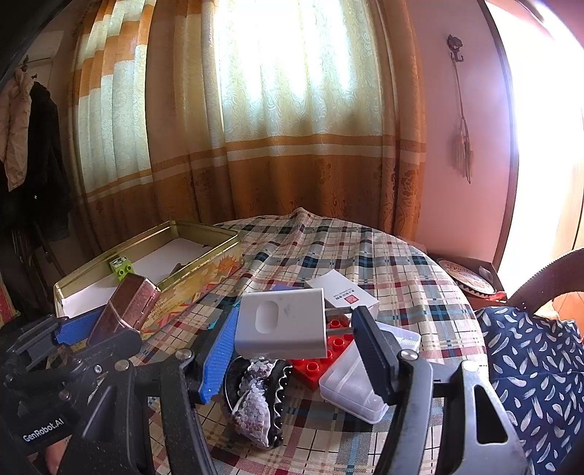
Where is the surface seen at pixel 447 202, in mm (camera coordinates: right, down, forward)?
(562, -182, 673)

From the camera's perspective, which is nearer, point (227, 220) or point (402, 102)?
point (402, 102)

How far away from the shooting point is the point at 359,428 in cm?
11.4

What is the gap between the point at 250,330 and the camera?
0.356 feet

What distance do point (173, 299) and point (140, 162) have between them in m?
0.90

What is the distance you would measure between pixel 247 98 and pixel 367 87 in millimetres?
390

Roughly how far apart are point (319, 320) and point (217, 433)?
12.2 centimetres

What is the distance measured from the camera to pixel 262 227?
1.491 ft

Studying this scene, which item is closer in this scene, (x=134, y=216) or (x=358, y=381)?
(x=358, y=381)

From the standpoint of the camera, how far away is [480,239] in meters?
0.70

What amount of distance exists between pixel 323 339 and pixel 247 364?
0.08m

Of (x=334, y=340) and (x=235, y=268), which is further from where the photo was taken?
(x=235, y=268)

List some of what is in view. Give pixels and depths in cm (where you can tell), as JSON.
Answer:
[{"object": "checked tablecloth", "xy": [365, 256], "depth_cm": 31.9}, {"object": "clear plastic case", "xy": [361, 387]}, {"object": "patterned cushion", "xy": [529, 365]}, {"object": "brown tin", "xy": [124, 314], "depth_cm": 10.7}, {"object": "red toy brick plate", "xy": [331, 351]}, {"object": "white charger plug", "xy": [281, 323], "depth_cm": 10.9}]

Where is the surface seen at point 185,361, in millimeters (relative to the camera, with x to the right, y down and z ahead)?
(-41, 41, 70)

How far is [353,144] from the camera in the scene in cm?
61.7

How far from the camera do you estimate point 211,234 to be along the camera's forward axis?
1.211 feet

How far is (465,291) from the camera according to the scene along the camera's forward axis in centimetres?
51.9

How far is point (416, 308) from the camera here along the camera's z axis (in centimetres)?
20.7
